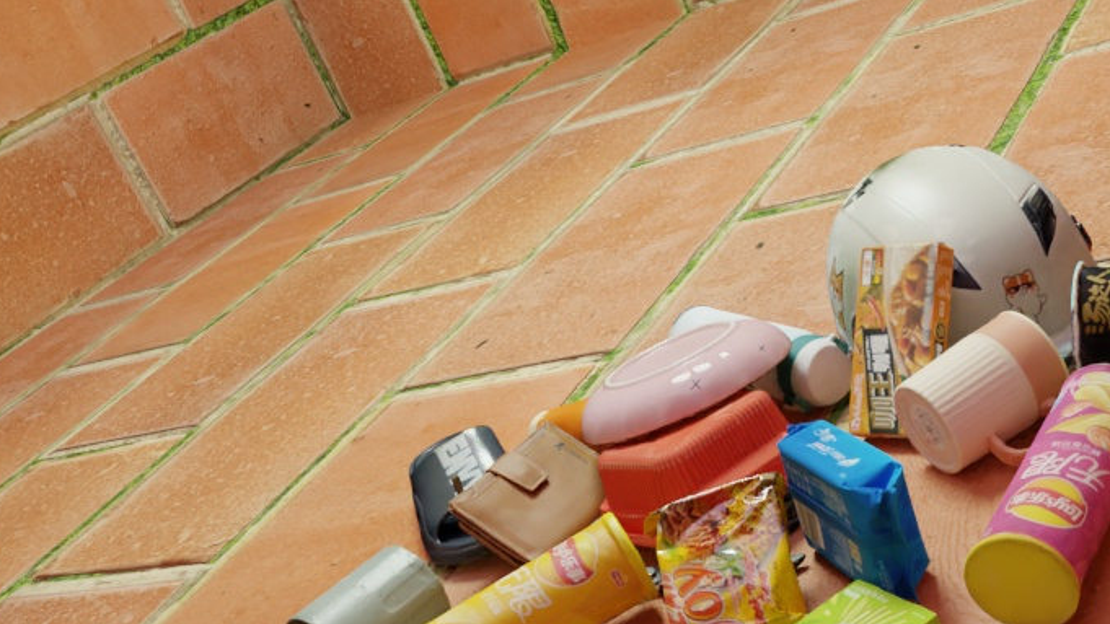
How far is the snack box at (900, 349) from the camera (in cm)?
119.0
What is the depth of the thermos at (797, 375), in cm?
135.8
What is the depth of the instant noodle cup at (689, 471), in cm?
118.8
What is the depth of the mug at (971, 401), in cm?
111.1
